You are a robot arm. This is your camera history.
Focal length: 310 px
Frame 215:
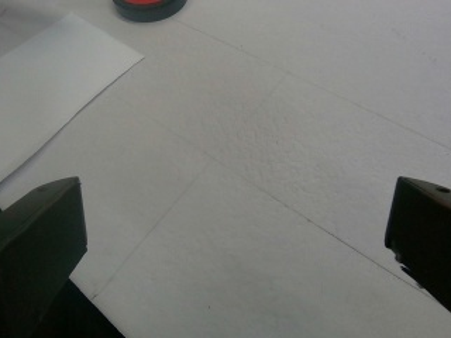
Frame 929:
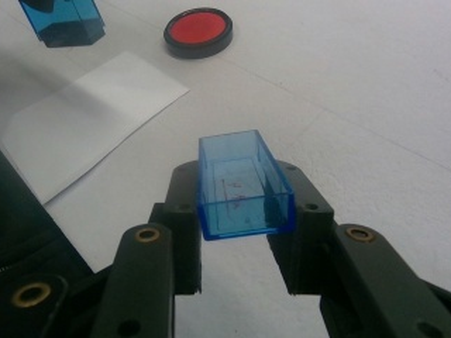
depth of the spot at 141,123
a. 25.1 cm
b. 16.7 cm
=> a. 25.1 cm
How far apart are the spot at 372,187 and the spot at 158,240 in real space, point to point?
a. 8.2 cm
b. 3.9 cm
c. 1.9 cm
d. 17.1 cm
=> d. 17.1 cm
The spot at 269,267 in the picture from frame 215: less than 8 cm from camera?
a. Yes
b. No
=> b. No
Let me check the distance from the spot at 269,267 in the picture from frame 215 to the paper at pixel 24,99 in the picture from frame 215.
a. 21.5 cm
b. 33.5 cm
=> a. 21.5 cm
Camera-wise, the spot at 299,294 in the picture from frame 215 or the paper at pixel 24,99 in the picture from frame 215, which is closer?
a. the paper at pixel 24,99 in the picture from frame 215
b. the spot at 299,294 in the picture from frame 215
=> b. the spot at 299,294 in the picture from frame 215
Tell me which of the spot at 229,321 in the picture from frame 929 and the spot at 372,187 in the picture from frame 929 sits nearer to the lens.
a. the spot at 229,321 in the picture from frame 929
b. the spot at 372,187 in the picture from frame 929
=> a. the spot at 229,321 in the picture from frame 929
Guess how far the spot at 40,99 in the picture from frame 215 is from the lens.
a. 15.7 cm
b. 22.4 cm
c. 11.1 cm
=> b. 22.4 cm
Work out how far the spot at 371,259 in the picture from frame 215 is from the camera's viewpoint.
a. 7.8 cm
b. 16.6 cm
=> b. 16.6 cm
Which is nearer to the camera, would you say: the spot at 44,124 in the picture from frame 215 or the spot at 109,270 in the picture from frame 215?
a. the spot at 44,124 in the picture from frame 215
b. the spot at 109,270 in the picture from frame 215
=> b. the spot at 109,270 in the picture from frame 215
